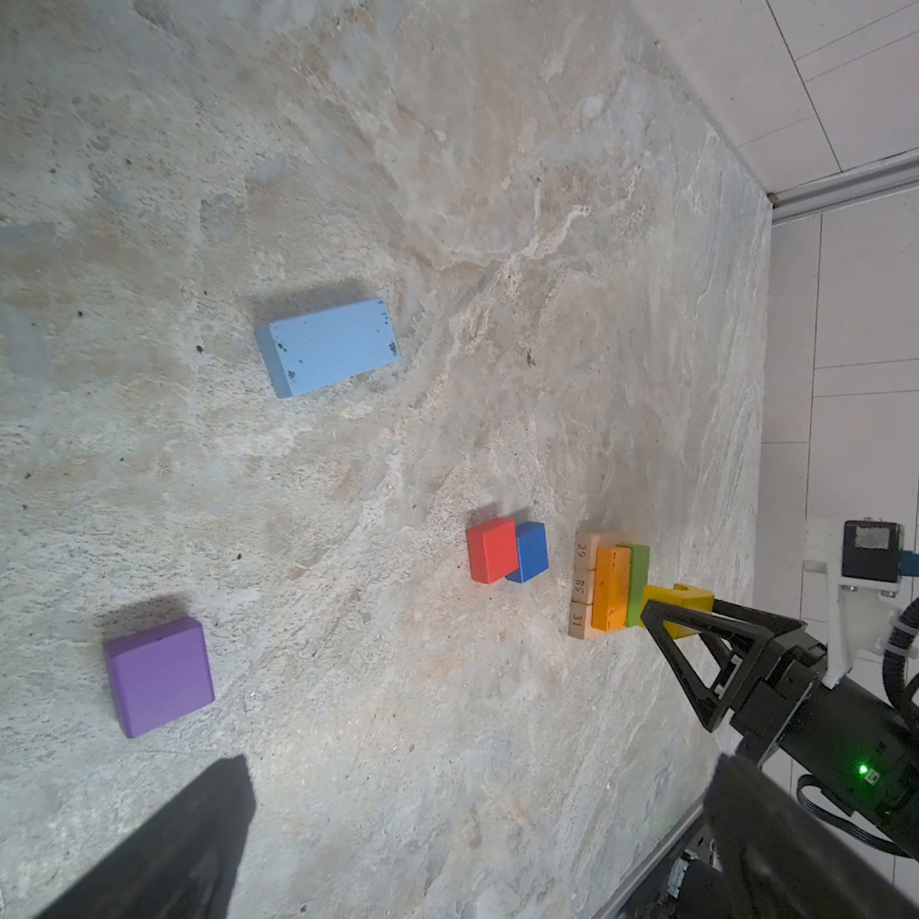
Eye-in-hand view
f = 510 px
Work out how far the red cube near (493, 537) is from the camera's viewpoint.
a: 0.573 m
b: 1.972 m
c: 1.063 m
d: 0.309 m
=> d
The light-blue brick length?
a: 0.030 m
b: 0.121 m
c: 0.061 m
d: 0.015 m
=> c
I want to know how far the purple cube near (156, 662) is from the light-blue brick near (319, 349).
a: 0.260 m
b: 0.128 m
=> b
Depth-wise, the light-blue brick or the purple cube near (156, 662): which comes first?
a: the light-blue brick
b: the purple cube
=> b
